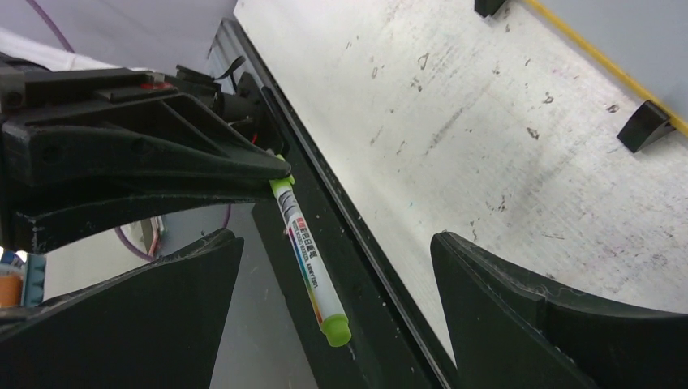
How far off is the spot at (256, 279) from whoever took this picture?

488 mm.

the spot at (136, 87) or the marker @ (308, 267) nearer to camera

The marker @ (308, 267).

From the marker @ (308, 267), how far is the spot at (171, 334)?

69 mm.

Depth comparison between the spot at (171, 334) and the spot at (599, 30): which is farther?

The spot at (599, 30).

